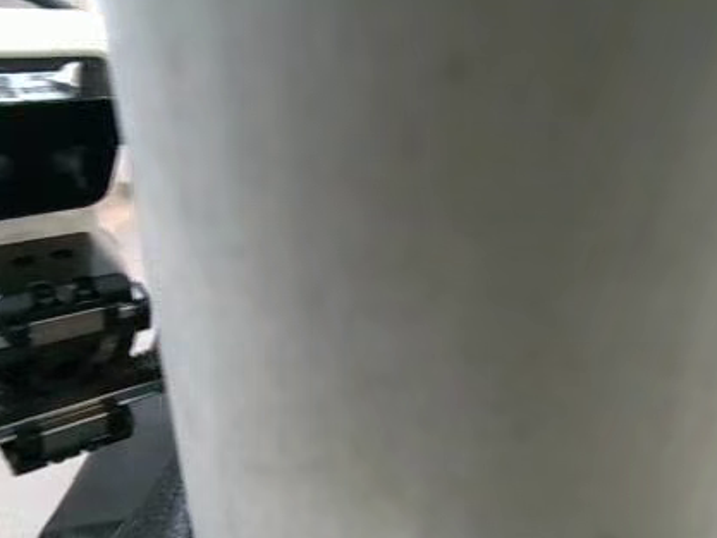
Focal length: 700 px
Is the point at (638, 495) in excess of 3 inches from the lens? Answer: Nope
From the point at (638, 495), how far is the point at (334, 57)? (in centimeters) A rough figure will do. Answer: 4 centimeters
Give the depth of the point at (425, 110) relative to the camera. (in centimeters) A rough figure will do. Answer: 4 centimeters
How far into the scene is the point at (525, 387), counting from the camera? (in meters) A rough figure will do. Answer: 0.05 meters
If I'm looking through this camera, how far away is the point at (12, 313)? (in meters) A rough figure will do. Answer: 0.17 meters
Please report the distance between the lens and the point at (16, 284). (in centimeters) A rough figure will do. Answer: 17 centimeters
